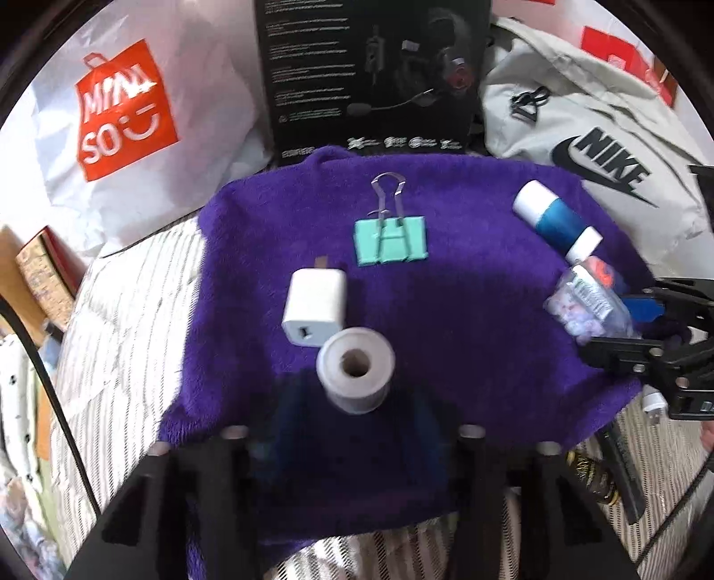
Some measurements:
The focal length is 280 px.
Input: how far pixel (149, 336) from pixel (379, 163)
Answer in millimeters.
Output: 203 millimeters
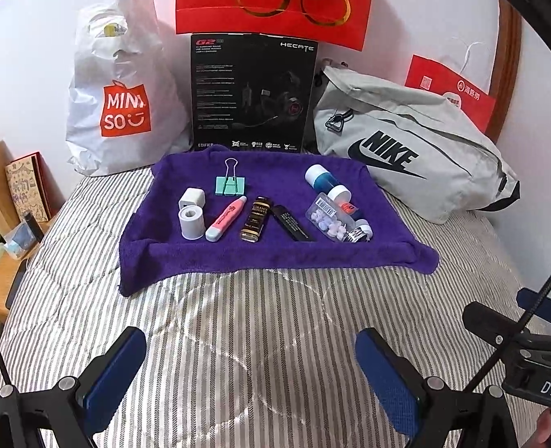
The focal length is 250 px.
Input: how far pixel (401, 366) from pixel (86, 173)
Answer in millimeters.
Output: 521 millimeters
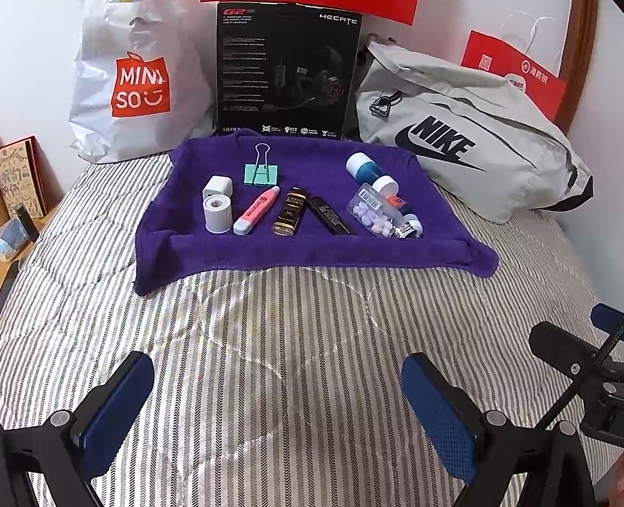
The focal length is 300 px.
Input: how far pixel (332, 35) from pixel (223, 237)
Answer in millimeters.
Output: 342 millimeters
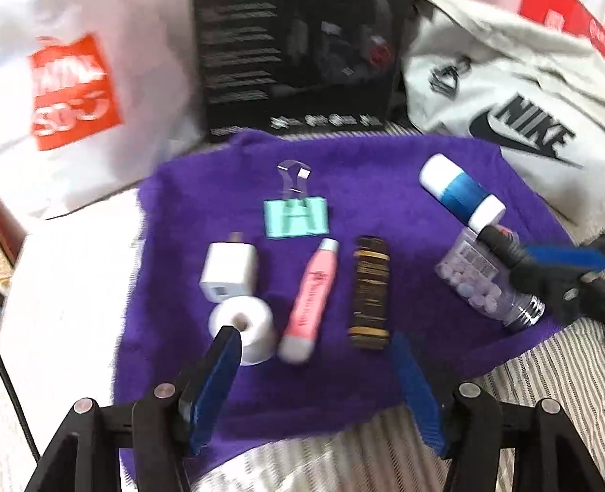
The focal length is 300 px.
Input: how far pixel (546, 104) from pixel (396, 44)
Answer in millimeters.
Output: 175 millimeters
